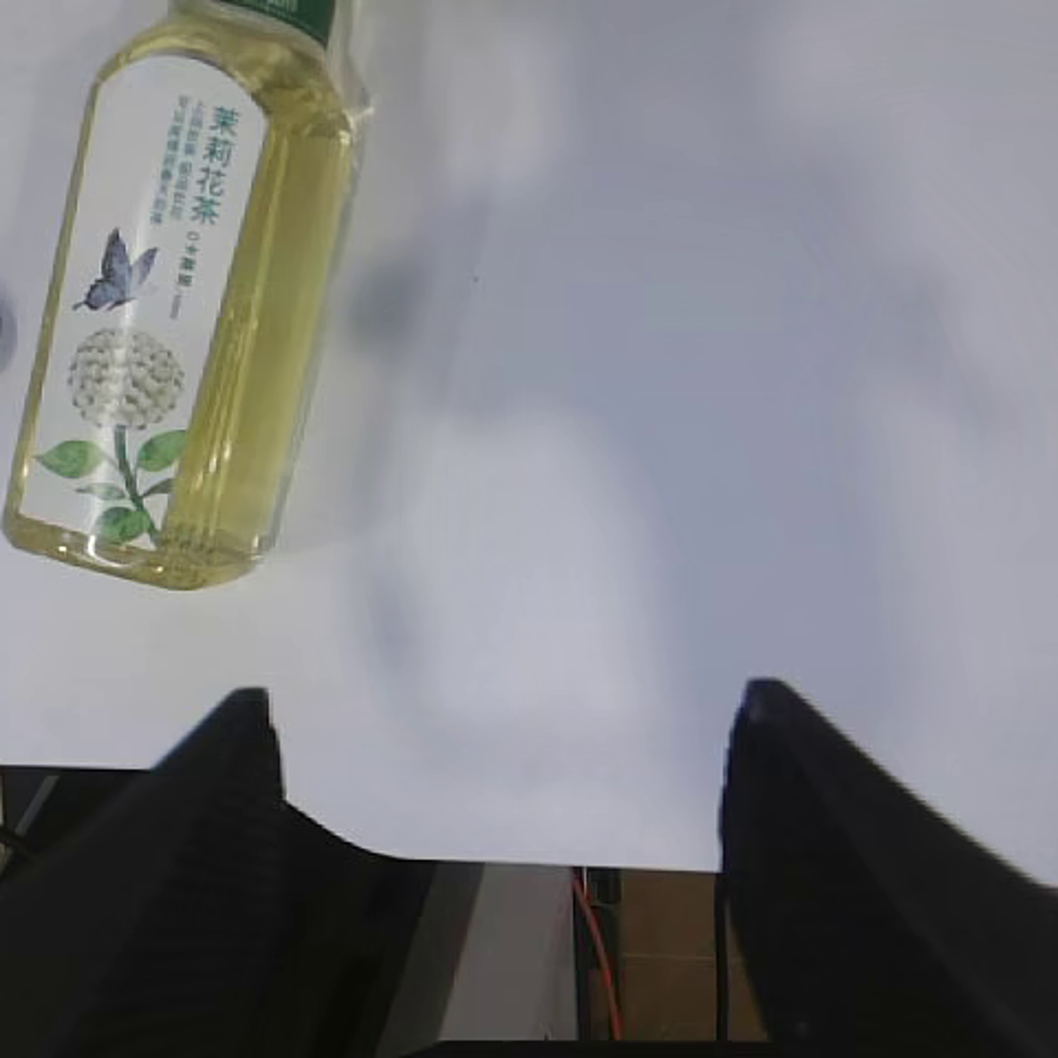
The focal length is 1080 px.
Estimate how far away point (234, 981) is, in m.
0.101
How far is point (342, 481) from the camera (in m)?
0.324
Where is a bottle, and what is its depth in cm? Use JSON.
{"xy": [197, 309], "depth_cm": 26.3}
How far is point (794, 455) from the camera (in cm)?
30.9
